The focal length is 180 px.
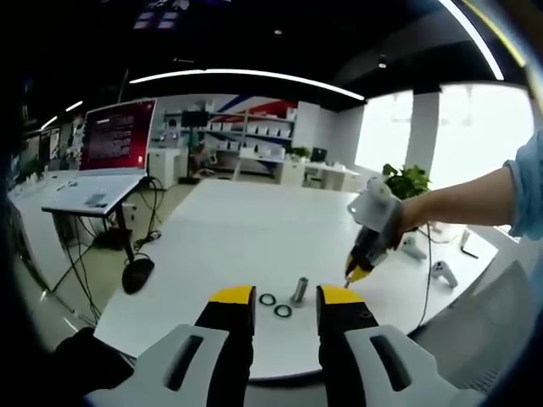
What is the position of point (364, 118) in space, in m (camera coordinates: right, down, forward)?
(2.137, -2.342, 3.992)

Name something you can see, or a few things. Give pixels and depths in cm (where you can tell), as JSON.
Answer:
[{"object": "white controller", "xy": [445, 273]}, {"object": "stud", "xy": [299, 290], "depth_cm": 31.3}, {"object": "potted plant", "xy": [411, 186], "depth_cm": 82.3}]

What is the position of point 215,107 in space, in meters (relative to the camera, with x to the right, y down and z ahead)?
(-2.165, -3.194, 4.833)

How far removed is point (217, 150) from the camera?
15.854 ft

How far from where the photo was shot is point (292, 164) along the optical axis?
3.083m

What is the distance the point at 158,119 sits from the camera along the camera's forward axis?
4356 mm

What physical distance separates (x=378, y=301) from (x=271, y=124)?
5686mm

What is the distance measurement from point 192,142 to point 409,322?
4235 millimetres

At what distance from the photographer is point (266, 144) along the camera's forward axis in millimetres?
5311

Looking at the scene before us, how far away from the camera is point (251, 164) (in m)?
5.469

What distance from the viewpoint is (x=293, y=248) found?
0.530 m

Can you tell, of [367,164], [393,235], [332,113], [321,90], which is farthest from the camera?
[332,113]

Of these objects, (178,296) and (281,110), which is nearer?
(178,296)

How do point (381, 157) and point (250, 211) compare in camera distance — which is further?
point (381, 157)

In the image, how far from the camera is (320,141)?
566.3 centimetres

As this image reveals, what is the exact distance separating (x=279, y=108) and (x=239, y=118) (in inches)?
52.40

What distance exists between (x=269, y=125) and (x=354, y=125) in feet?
8.473

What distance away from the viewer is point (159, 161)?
2683 millimetres
